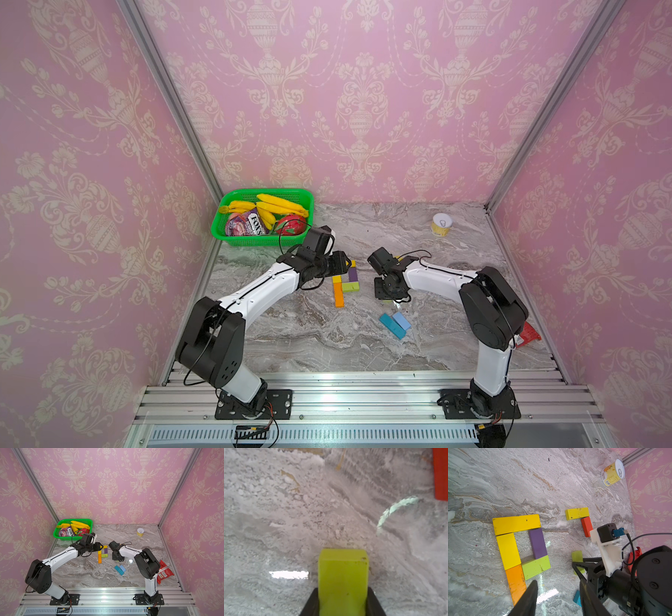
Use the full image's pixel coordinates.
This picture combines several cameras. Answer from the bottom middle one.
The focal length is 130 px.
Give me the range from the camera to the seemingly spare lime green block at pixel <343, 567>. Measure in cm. approx. 8.0 centimeters
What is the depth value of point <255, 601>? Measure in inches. approx. 4.3 inches
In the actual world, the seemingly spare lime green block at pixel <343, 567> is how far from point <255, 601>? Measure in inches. approx. 3.0 inches
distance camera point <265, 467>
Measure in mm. approx. 82 millimeters
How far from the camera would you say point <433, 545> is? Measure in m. approx. 0.089 meters
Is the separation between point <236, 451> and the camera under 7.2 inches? yes
